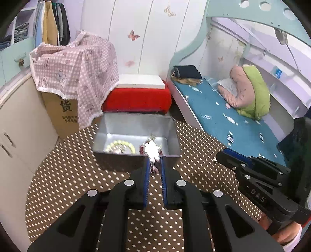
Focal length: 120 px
Query: Let me know the depth of the blue cover at (233, 124). In metres, please.
Result: Approximately 0.930 m
Query: Judging from the image, how far is the blue cover at (233, 124) from the brown white-dotted cloth at (68, 174) (metres)?
Result: Approximately 1.162 m
Query: I'd like the distance from the camera to the pink checked cloth at (77, 68). In metres, please.
Result: Approximately 0.524 m
Query: Which is further into the scene, the grey metal box at (171, 133) or the red bench at (138, 96)?
Result: The red bench
Query: Which of the spot at pixel (255, 95) or the spot at pixel (102, 190) is the shorter distance from the camera?
Result: The spot at pixel (102, 190)
